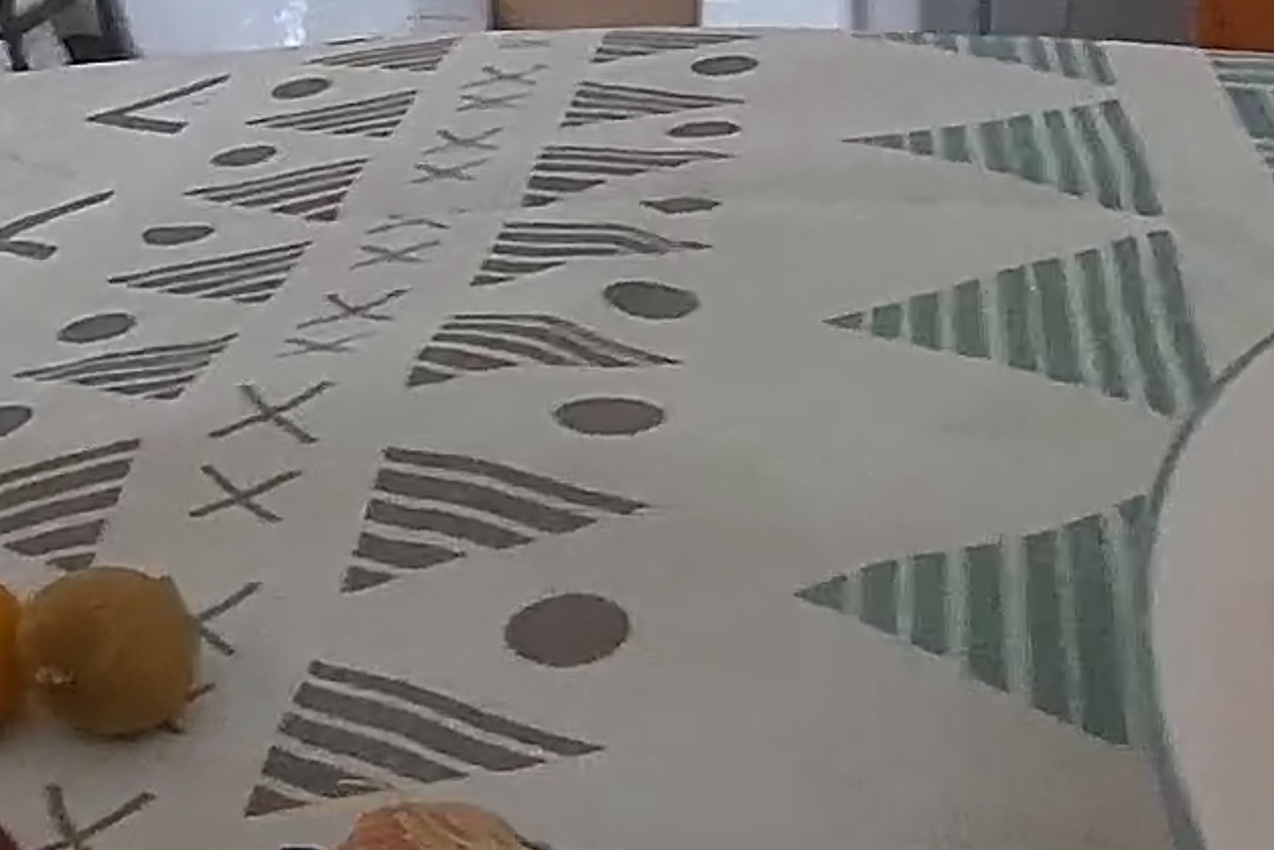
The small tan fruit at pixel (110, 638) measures 2.7 centimetres across.
